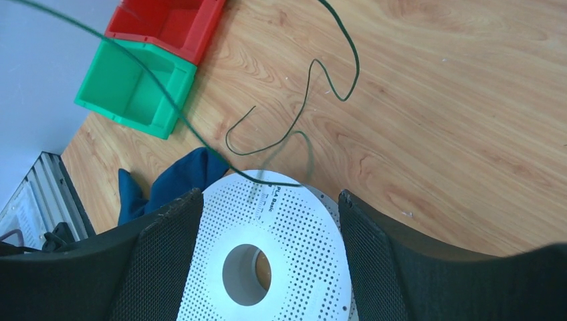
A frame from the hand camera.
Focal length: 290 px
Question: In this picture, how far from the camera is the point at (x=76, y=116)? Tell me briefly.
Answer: Estimated at 25.1 inches.

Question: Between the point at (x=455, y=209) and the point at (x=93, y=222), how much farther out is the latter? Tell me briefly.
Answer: by 9.4 inches

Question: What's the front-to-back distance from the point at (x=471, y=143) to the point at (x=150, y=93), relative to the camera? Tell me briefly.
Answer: by 9.5 inches

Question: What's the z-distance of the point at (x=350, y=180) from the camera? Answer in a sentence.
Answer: That's 12.2 inches.

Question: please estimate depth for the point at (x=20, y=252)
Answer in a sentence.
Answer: The camera is 16.5 inches from the point at (x=20, y=252).

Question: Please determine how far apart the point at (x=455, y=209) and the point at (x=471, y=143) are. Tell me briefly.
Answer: Roughly 2.5 inches in a straight line.

